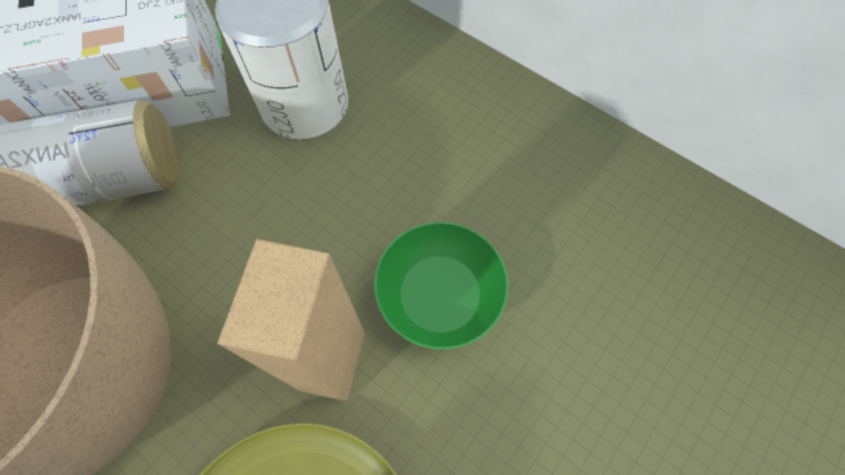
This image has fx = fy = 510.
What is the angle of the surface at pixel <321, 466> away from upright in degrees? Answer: 90°
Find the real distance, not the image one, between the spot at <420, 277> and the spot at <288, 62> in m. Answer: 0.172 metres
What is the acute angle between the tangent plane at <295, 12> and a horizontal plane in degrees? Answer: 0°
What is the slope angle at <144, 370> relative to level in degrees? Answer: 83°
